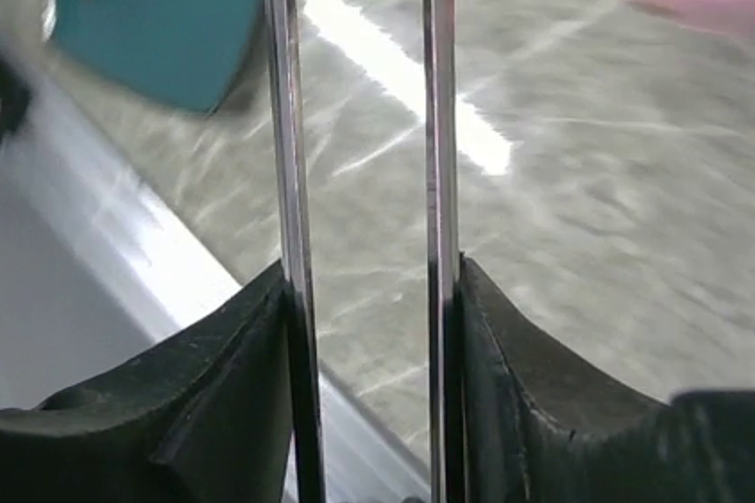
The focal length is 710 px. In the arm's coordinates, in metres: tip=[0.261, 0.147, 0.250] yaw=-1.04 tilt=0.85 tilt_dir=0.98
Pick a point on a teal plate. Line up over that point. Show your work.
Teal plate: at (167, 29)
Going straight down, the gripper lands at: (603, 164)
Gap right in the picture ~ -0.281 m
Gap up in the picture ~ 0.079 m
Picture right, in the arm's axes = (cos(yaw), sin(yaw)) = (cos(-1.04), sin(-1.04)) = (0.506, -0.862)
Picture up, in the arm's axes = (-sin(yaw), cos(yaw)) = (0.862, 0.506)
Move = gap right * picture right + gap up * picture up = -0.281 * (0.506, -0.862) + 0.079 * (0.862, 0.506) = (-0.074, 0.282) m
Goal = tip + move = (0.261, 0.147) + (-0.074, 0.282) = (0.187, 0.429) m
Distance to move = sqrt((-0.074)**2 + 0.282**2) = 0.292 m
Lined up before moving (within 0.02 m)? 0.292 >= 0.02, so no
